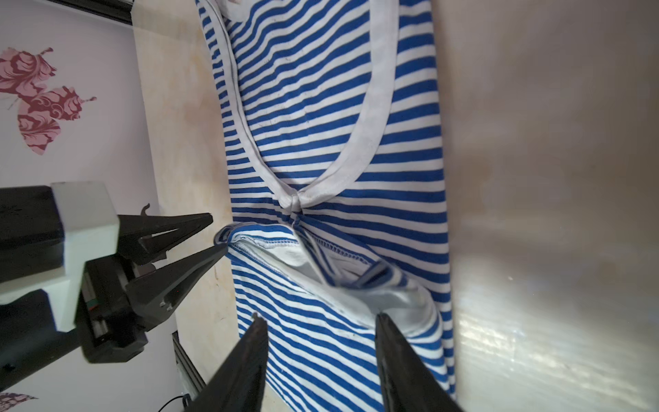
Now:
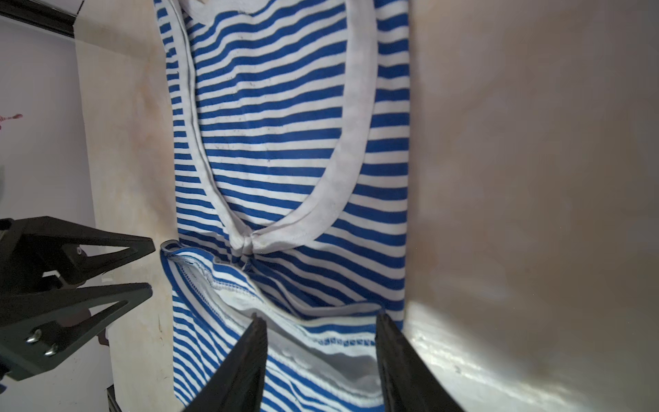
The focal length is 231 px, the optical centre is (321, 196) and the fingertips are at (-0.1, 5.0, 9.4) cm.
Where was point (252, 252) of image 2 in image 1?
[300, 208]
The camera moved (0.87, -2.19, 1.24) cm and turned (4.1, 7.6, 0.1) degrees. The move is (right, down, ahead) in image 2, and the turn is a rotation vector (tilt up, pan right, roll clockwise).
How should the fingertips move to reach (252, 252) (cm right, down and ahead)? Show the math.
Same point in image 1: (300, 208)
Lens distortion: small, but non-square pixels can throw off triangulation
Estimated depth ≈ 15.7 cm
Right of the camera ≈ -4.7 cm
Down from the camera ≈ 3.6 cm
Offset = (right, down, depth) - fingertips = (-4.7, 3.6, 15.7) - (-0.1, 5.0, 9.4) = (-4.6, -1.4, 6.3) cm
Is that point where the fingertips would close? no
